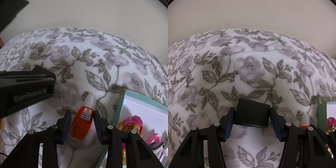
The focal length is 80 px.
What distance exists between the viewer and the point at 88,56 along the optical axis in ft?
0.642

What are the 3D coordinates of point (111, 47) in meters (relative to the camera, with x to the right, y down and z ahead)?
(0.084, -0.113, 0.219)

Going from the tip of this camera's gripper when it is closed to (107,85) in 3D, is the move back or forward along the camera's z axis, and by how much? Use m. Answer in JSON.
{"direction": "forward", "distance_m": 0.029}

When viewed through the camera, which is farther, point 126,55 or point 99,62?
point 126,55

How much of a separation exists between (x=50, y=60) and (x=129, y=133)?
218mm

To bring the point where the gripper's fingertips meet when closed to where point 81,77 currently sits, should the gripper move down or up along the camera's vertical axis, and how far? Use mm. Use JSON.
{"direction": "up", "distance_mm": 61}

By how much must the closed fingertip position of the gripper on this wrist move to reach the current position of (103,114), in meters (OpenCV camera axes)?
(0.036, 0.004, 0.001)

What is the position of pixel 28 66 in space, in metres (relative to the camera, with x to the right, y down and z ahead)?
(-0.160, -0.055, 0.186)

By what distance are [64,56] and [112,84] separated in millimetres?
136

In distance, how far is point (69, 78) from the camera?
0.533 ft

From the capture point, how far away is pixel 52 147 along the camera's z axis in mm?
44

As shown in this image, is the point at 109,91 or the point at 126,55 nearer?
the point at 109,91

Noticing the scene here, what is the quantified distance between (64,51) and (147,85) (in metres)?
0.240

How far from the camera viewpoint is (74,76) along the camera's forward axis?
6.50 inches

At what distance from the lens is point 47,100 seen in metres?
0.139

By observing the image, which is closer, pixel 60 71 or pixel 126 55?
pixel 60 71

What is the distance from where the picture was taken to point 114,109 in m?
0.130

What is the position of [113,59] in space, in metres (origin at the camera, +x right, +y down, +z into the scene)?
(0.077, -0.064, 0.190)

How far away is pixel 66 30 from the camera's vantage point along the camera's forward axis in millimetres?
293

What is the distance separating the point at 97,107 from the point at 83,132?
0.052 m

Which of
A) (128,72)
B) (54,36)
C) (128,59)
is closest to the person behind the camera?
(128,72)

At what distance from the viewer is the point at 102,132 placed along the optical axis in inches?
2.67

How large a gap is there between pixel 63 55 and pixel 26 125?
0.187m

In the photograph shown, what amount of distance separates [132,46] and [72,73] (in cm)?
25.0

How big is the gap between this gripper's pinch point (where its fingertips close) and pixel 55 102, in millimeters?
53

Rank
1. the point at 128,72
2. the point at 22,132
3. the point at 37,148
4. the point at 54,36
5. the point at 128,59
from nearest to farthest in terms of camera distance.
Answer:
1. the point at 37,148
2. the point at 22,132
3. the point at 128,72
4. the point at 128,59
5. the point at 54,36

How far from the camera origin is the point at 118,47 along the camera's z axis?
224 millimetres
